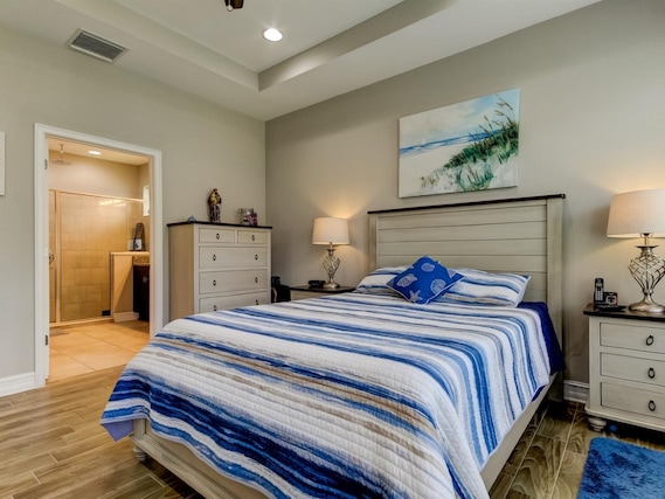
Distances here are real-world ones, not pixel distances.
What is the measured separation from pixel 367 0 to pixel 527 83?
136cm

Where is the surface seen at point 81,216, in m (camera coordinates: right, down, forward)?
(-3.90, -0.51, 5.83)

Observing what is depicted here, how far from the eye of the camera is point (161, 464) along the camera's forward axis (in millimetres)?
1661

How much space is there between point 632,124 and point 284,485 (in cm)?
290

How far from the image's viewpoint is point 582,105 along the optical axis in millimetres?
2501

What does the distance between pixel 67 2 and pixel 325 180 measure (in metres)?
2.49

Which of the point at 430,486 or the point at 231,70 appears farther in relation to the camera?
the point at 231,70

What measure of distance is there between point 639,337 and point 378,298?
1567mm

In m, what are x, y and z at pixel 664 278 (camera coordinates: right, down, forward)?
(2.10, 0.18, 2.21)

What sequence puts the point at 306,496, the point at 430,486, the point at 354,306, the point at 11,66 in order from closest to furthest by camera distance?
the point at 430,486, the point at 306,496, the point at 354,306, the point at 11,66

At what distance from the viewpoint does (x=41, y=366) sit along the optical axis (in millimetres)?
2959

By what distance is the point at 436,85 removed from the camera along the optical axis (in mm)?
3220

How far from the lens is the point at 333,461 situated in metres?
1.02

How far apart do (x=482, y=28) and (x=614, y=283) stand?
2.08m

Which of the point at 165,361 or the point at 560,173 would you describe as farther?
the point at 560,173

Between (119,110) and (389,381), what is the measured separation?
3611 millimetres

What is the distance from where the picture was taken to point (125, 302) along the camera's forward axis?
591cm

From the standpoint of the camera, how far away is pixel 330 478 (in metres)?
1.02

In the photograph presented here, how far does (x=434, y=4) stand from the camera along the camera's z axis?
2552mm

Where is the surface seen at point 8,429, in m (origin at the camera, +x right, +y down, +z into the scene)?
(-1.92, 1.07, 2.24)

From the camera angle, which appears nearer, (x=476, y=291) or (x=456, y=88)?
(x=476, y=291)

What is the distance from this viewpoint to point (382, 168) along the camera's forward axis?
361 cm

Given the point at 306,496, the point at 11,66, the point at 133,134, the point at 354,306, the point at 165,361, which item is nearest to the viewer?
the point at 306,496
